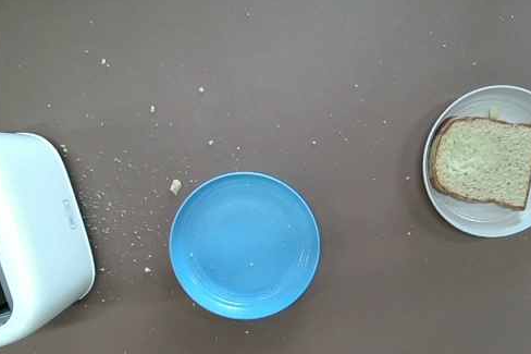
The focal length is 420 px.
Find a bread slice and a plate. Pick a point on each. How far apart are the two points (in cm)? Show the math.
Bread slice: at (483, 157), depth ≈ 55.0 cm
Plate: at (519, 105), depth ≈ 54.9 cm
Gap in the image plane ≈ 8.4 cm
Depth gap = 55.0 - 54.9 = 0.1 cm
Total distance = sqrt(gap in the image plane^2 + depth gap^2) = sqrt(8.4^2 + 0.1^2) = 8.4 cm
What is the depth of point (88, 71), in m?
0.544
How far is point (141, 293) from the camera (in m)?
0.584
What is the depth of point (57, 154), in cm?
54.2
